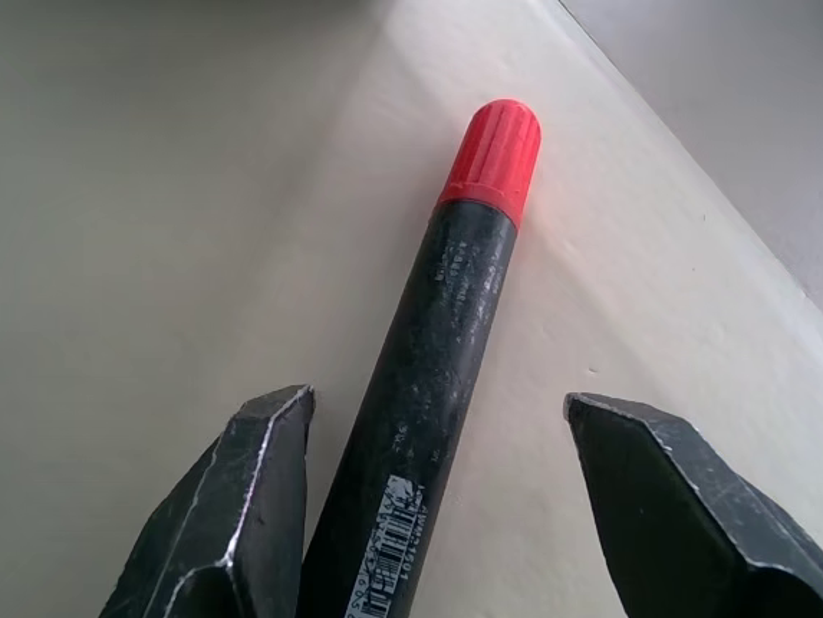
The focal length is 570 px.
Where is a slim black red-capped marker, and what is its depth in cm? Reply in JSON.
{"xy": [368, 546], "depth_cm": 8.7}
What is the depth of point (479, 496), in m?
0.110
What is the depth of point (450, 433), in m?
0.099
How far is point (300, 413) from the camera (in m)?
0.097
